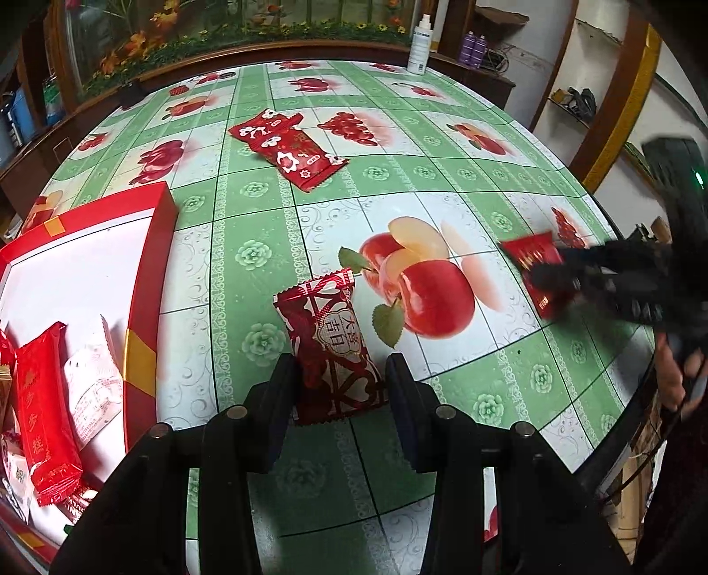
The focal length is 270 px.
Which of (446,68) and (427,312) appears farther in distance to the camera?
(446,68)

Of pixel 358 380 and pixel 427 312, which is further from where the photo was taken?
pixel 427 312

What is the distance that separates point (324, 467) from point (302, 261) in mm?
113

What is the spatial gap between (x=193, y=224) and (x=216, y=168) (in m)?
0.07

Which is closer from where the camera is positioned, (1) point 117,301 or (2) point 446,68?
(1) point 117,301

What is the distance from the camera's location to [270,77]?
38.6cm

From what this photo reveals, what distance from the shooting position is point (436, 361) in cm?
13.4

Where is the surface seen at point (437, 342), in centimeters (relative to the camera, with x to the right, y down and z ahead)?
(5.3, 2.8, 14.0)

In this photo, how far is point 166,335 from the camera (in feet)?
0.42

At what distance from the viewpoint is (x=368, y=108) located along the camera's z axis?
0.31 m

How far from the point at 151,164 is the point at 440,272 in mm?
298

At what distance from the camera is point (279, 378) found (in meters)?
0.09

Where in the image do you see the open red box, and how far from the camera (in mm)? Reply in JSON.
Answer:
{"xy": [150, 248], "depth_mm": 128}

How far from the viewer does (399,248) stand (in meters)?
0.17

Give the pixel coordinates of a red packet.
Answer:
[41,406]

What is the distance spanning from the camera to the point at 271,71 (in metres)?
0.41

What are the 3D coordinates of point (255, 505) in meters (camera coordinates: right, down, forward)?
(-0.038, 0.097, 0.089)

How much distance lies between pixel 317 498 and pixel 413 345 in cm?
9.1

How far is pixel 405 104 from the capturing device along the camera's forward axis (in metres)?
0.33

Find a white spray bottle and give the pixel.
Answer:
(419, 44)
